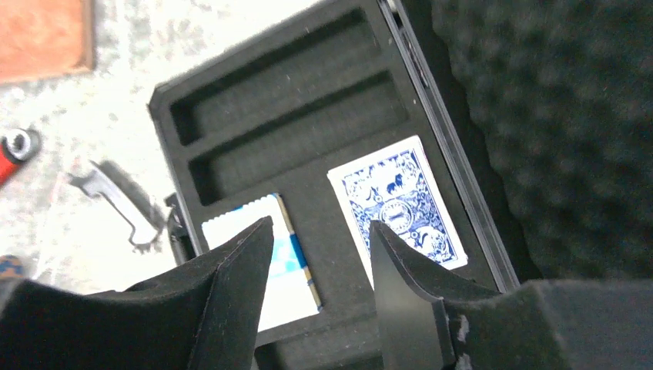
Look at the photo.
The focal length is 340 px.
Operator: Depth estimate for the raised lid at (554, 116), please.
a) 31.0 centimetres
b) 18.6 centimetres
c) 6.7 centimetres
d) 11.2 centimetres
Robot: b
Operator: Depth estimate for the blue-backed deck at (396, 203), please.
a) 10.4 centimetres
b) 4.8 centimetres
c) 22.6 centimetres
Robot: c
Operator: Depth estimate for the chip troughs at (293, 116), please.
a) 37.1 centimetres
b) 25.9 centimetres
Robot: b
Operator: Depth estimate for the light-blue deck at (296, 262), please.
a) 64.0 centimetres
b) 105.0 centimetres
c) 39.0 centimetres
d) 23.8 centimetres
Robot: d
Operator: Depth estimate for the surface at (249, 341), please.
a) 11.1 centimetres
b) 7.1 centimetres
Robot: a
Operator: Depth estimate for the surface at (236, 318), please.
a) 9.6 centimetres
b) 5.5 centimetres
Robot: a
Operator: Range to the surface at (14, 246)?
a) 38.0 centimetres
b) 75.3 centimetres
Robot: a
Operator: Let me know how far beyond the surface at (520, 230) the surface at (146, 80) sits along the viewing direction.
a) 12.4 centimetres
b) 21.2 centimetres
Robot: a
